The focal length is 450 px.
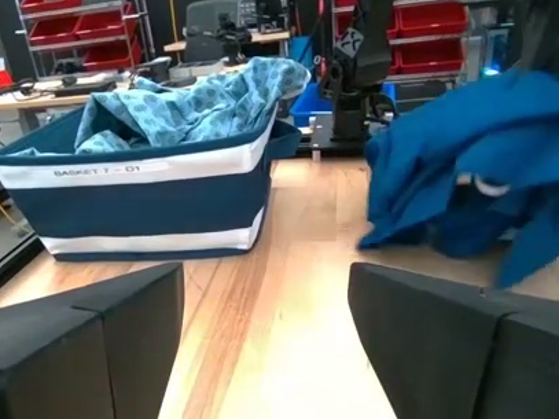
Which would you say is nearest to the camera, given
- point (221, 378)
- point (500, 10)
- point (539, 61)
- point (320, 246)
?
point (221, 378)

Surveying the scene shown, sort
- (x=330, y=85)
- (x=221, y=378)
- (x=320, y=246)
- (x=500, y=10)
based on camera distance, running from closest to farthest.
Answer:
(x=221, y=378)
(x=320, y=246)
(x=330, y=85)
(x=500, y=10)

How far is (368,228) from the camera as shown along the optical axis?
19.48 inches

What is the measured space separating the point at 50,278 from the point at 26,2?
3880 millimetres

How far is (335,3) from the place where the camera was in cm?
320.6

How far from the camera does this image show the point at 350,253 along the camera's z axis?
1.477 ft

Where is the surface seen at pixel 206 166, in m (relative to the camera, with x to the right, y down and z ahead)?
(-0.067, -0.039, 0.400)

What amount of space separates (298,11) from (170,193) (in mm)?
3296

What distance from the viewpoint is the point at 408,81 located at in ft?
10.65

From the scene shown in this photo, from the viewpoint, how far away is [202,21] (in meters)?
2.31

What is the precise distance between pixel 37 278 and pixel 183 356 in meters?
0.21

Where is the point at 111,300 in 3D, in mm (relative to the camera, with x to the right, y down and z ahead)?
(-24, 13, 61)

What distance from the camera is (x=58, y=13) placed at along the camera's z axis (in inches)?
132.25

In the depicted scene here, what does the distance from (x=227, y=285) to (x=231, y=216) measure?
67 mm

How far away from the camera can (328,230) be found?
1.642 ft

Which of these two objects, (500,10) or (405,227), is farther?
(500,10)

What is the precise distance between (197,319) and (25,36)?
3.98 metres

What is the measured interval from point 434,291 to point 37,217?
0.45 m

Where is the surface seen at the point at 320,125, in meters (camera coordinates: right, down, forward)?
(0.064, -0.135, 0.730)

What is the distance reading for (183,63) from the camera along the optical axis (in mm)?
2281

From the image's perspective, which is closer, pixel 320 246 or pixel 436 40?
pixel 320 246

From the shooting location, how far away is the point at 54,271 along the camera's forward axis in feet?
1.48

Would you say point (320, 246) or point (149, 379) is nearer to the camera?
point (149, 379)
